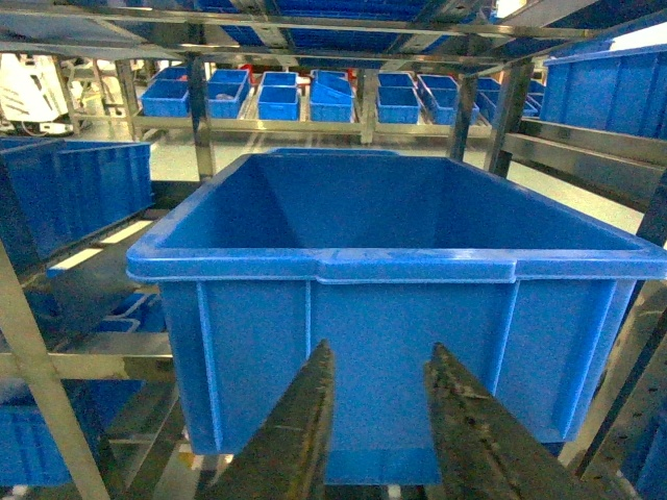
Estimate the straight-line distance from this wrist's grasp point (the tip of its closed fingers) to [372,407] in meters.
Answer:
0.22

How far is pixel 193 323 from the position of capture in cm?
26.3

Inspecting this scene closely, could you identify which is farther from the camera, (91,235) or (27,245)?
(91,235)

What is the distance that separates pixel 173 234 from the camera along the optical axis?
285 mm

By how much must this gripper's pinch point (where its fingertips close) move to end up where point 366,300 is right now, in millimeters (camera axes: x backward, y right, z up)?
(-160, 7, -4)

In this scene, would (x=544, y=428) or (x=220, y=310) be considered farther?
(x=544, y=428)

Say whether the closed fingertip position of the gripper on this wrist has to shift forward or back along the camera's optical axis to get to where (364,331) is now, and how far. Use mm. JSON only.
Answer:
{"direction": "forward", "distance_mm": 171}

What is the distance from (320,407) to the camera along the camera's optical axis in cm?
7.4

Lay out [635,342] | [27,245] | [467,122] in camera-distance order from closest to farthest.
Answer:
[27,245]
[635,342]
[467,122]

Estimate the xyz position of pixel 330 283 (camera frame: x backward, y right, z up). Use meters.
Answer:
(-0.245, -0.006, -0.015)

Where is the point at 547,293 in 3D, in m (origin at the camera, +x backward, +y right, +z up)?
(-0.272, 0.135, -0.023)

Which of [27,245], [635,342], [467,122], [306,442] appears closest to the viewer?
[306,442]

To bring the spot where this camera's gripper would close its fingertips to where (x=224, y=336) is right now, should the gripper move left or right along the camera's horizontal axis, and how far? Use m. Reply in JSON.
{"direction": "left", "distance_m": 0.084}

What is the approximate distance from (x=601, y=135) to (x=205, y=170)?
0.87 m

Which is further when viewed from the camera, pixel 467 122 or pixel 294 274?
pixel 467 122

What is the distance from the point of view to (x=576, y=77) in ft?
3.10

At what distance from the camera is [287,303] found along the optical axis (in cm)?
26.0

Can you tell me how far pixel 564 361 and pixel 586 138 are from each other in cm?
62.0

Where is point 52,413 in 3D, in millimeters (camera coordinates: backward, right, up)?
(-495, -345, -186)

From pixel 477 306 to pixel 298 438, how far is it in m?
0.22

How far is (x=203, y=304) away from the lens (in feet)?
0.83

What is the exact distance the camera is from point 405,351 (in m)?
0.28

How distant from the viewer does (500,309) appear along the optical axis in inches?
10.69

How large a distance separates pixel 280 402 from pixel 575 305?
0.27m

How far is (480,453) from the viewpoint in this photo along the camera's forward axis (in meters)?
0.07

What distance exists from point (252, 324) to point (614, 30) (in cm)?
59.7

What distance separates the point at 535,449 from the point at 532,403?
0.28 meters
